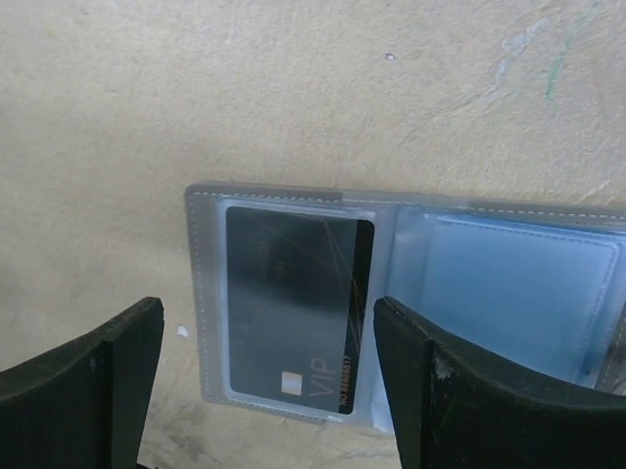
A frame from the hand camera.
Question: Which way should a virtual pan shift the view, right or left, so that the card holder located at (507, 282) drifts toward the centre?
Answer: right

Question: If the wrist turned the camera away from the card holder located at (507, 282), would it be turning left or right?
Answer: left

